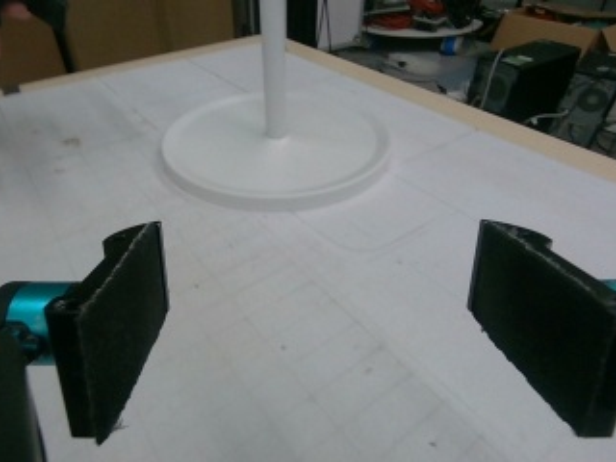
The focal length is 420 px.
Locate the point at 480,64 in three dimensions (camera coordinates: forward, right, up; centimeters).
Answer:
(155.2, 61.6, 60.0)

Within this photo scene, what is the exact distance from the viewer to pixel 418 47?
2.776 meters

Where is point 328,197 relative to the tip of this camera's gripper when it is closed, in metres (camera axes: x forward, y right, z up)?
(0.204, 0.015, 0.032)

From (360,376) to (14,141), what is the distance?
1.314ft

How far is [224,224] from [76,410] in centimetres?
23.8

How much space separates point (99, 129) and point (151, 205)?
0.521 feet

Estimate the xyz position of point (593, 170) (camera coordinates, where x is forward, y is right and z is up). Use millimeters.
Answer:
(368, 238, 51)

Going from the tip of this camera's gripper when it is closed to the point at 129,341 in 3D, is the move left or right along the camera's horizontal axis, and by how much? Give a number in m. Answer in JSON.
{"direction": "left", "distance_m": 0.034}

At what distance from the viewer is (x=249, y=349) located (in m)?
0.217

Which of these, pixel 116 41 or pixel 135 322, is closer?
pixel 135 322

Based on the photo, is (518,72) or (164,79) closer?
(164,79)

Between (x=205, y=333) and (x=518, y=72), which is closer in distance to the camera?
(x=205, y=333)

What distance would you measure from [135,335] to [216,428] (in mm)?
124

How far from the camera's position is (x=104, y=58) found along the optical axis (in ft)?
5.317

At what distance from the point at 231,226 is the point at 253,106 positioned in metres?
0.190

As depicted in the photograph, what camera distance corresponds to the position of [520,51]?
5.195ft

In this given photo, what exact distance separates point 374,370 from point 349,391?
0.018 metres

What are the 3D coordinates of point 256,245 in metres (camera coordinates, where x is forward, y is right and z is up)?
(0.281, -0.035, -0.010)

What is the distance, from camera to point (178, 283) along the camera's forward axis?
0.251 metres

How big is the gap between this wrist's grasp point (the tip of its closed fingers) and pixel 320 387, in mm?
114

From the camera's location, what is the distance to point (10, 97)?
1.567 ft

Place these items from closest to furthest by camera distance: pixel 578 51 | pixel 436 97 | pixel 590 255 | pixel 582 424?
pixel 582 424 < pixel 590 255 < pixel 436 97 < pixel 578 51

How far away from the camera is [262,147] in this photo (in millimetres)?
367

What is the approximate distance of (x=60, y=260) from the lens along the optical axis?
263mm

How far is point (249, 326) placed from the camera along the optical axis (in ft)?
0.751

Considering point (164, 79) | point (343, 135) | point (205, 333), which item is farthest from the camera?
point (164, 79)

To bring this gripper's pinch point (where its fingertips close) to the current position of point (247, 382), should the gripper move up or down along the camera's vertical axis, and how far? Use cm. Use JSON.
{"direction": "down", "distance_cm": 6.8}
